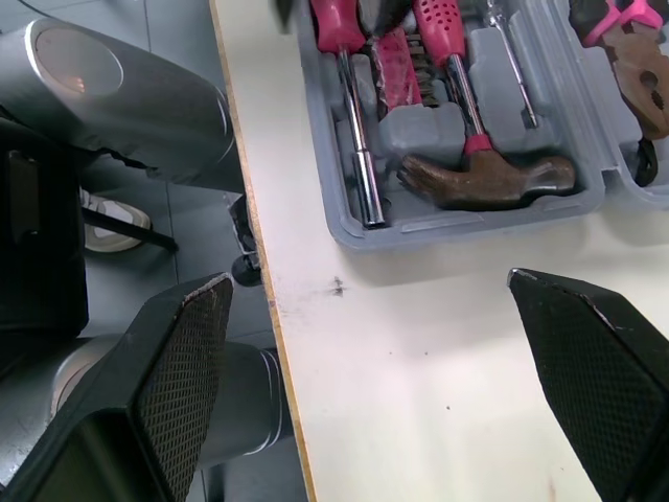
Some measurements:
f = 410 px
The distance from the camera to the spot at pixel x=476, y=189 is 17.1 centimeters.
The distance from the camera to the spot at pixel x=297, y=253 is 18.2 centimeters.
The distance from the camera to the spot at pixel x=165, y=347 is 6.5 centimeters.
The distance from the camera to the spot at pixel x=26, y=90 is 26.4 centimeters.
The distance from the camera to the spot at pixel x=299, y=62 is 20.8 centimeters.
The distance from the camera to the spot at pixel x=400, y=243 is 16.6 centimeters.
